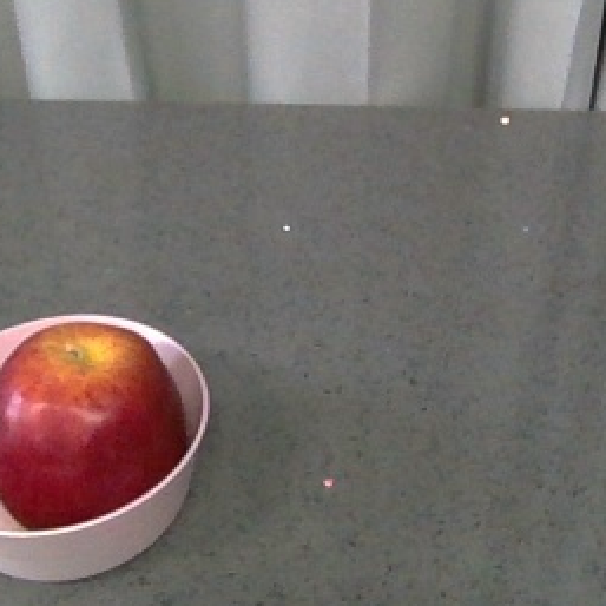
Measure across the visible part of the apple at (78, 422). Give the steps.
Actual size ≈ 7.6 cm
Endpoints: (33, 333), (120, 506)
Apparent size = sqrt((120 - 33)^2 + (506 - 333)^2) = 194 px
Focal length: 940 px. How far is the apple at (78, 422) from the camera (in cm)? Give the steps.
Depth = focal length * actual size / apparent size = 940 * 7.6 / 194 = 36.8 cm
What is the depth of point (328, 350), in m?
0.48
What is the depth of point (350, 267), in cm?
54.4
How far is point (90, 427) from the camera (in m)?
0.35
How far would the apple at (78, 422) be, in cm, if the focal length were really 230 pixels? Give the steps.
Depth = focal length * actual size / apparent size = 230 * 7.6 / 194 = 9.0 cm
